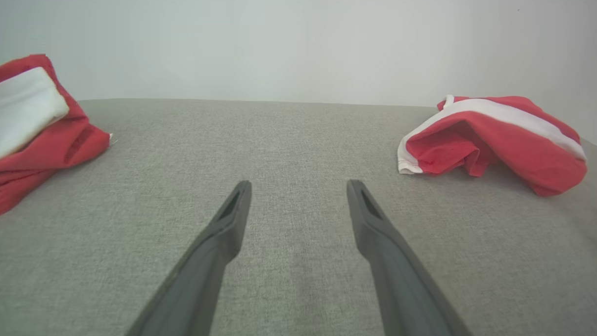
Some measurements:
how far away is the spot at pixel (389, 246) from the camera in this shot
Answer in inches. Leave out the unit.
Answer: 2.9
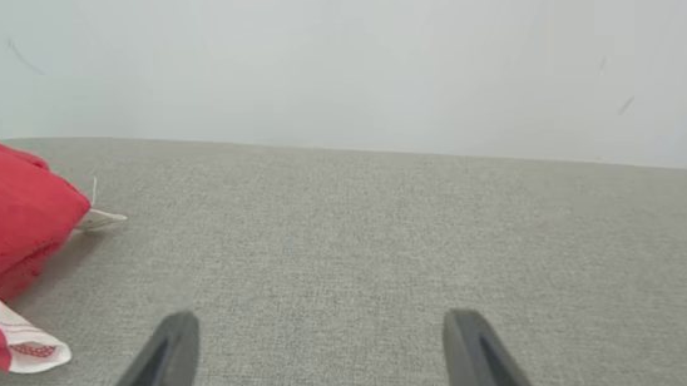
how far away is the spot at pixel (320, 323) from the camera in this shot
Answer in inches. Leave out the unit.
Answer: 10.5
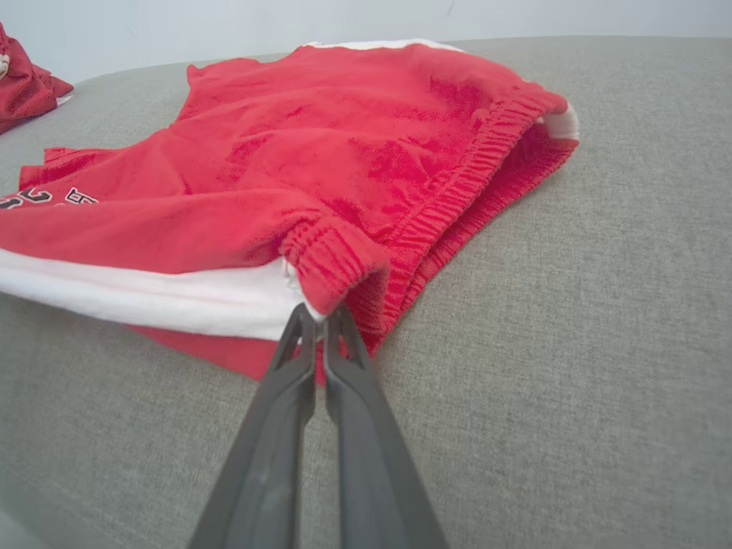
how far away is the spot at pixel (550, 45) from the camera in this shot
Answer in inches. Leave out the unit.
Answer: 13.0
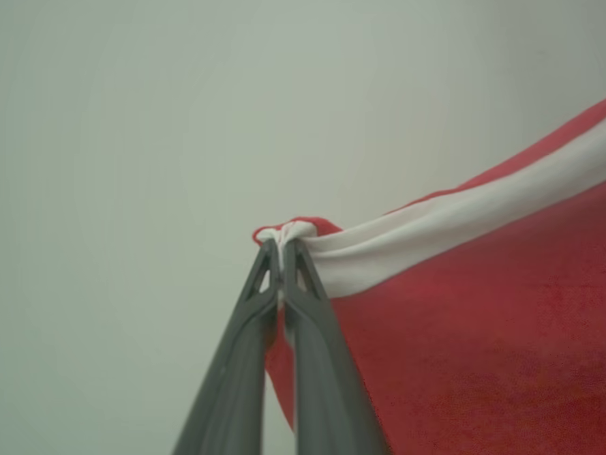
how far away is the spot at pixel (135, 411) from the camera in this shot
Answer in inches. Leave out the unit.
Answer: 16.0
